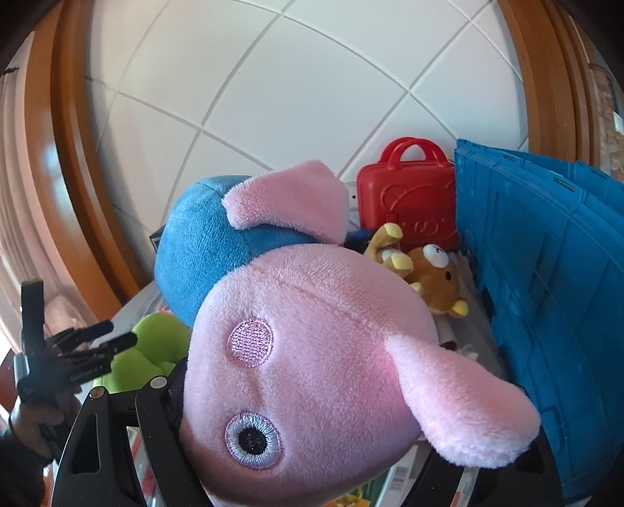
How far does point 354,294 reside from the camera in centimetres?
6.8

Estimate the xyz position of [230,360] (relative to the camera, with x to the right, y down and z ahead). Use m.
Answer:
(-0.022, 0.027, 0.063)

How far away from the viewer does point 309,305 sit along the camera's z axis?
0.217ft

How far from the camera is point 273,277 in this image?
2.87 inches

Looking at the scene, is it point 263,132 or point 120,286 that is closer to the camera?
point 263,132

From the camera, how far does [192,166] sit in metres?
0.628

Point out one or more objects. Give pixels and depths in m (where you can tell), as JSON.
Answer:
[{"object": "pig plush", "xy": [312, 351], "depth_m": 0.060}, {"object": "crate", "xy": [546, 273]}, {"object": "bear", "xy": [433, 281], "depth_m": 0.313}, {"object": "red case", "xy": [406, 211], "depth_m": 0.505}]

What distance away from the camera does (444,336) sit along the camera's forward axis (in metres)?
0.322

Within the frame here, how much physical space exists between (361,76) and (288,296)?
67.5cm

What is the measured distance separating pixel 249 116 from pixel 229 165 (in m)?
0.156

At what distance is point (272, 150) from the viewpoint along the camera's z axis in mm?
608

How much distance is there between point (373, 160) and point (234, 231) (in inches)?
24.99

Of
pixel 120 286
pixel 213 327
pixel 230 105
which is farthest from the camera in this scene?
pixel 120 286

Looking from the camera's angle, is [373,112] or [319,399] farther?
[373,112]

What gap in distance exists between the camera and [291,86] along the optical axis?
19.98 inches

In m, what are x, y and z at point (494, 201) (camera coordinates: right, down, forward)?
(0.257, -0.089, 0.247)

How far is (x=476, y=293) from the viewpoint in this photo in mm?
405

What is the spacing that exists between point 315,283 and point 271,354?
0.078 feet
